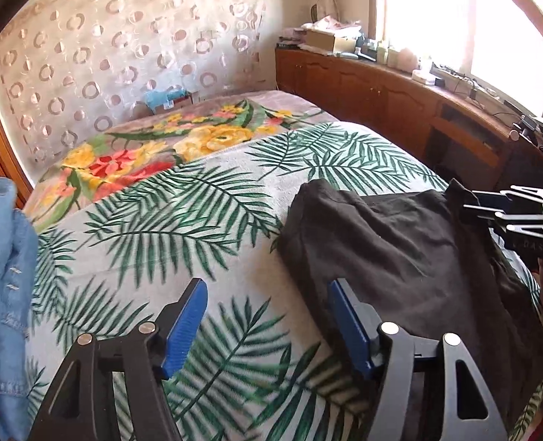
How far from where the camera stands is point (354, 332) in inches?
2.98

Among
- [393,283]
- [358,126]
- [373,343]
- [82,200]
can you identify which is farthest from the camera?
[82,200]

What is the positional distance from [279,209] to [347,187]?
7.5cm

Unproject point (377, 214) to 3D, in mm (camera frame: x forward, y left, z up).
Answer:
(182, -91, 6)

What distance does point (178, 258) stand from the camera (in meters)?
0.165

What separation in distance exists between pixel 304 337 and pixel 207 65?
1.919 metres

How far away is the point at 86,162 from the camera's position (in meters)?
0.746

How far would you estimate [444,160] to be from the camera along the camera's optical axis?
94.5 centimetres

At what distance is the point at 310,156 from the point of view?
25.8cm

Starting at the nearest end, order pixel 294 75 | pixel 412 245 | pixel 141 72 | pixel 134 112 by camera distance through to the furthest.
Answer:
pixel 412 245 < pixel 141 72 < pixel 134 112 < pixel 294 75

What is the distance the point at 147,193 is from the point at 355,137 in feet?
0.898

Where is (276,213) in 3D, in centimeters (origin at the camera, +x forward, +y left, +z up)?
(19.5, -0.4, 0.6)

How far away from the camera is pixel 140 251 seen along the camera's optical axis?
0.170 m

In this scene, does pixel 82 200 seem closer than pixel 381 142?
No

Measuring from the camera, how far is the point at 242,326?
0.131 metres

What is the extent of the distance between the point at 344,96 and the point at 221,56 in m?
1.001

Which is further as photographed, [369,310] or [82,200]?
[82,200]

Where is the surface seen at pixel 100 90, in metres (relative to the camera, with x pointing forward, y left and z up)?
(1.136, 1.249, 0.973)

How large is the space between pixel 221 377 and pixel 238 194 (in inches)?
6.10

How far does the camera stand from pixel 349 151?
0.874ft

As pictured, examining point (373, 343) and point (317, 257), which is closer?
point (373, 343)

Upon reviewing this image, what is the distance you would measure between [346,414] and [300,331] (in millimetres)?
62

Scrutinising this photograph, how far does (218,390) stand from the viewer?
0.338 ft
